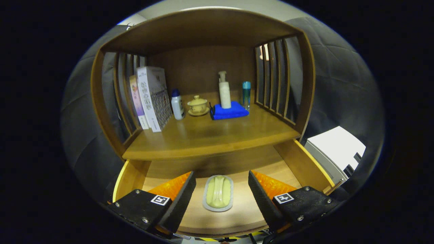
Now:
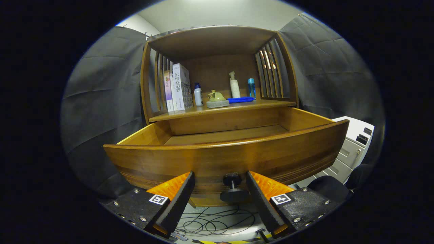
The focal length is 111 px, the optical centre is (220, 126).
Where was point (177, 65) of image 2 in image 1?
[144, 69]
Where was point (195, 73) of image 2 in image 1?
[173, 71]
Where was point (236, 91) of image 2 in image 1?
[227, 98]
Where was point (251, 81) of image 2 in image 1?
[246, 86]
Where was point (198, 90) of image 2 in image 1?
[176, 99]
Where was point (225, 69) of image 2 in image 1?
[213, 64]
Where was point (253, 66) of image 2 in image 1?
[251, 63]
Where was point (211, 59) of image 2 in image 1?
[195, 50]
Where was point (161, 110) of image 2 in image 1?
[135, 133]
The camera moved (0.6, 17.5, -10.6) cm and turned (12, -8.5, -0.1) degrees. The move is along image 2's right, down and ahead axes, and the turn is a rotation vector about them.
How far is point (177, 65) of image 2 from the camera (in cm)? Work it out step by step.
Match in image 1: (144, 69)
Lens distortion: too large to triangulate
Depth by eye ~ 39.6 cm
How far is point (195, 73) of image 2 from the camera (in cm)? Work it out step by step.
Match in image 1: (173, 71)
Lens distortion: too large to triangulate
Depth by eye ~ 59.9 cm
